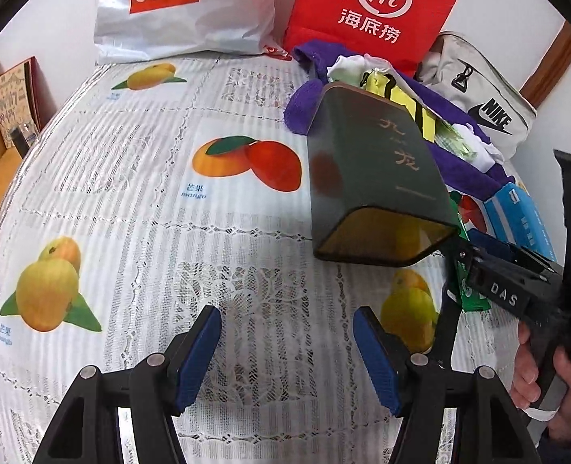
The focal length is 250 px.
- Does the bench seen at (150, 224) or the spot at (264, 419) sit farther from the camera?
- the bench seen at (150, 224)
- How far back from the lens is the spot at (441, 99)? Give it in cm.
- 33.5 centimeters
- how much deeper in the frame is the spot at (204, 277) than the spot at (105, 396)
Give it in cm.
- 8.0 centimeters
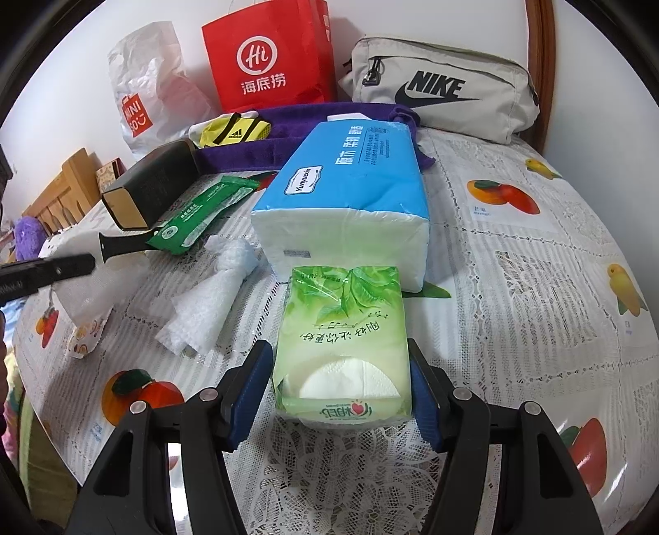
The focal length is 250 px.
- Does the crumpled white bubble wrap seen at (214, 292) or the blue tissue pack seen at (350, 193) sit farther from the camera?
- the crumpled white bubble wrap
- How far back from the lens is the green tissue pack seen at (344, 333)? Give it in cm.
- 10.2 centimeters
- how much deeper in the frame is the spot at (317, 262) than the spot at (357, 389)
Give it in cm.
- 4.9 centimeters
